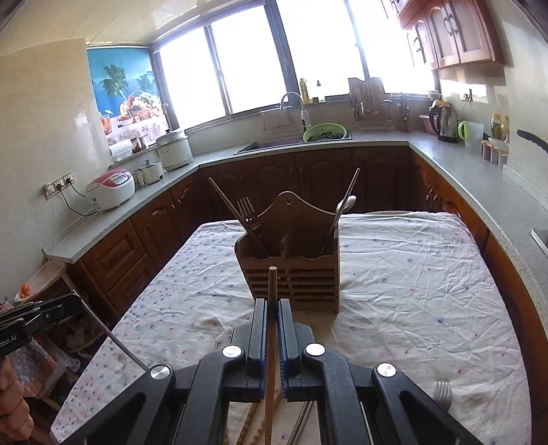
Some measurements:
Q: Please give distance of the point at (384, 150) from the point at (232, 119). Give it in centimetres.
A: It's about 137 cm.
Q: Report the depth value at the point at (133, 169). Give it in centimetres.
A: Maybe 163 cm.
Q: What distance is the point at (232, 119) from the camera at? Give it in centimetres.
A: That's 198 cm.
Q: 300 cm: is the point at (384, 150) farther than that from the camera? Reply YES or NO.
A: NO
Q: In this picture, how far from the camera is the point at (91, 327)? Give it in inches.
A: Somewhere near 36 in.
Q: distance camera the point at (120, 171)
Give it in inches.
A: Depth: 47 in.
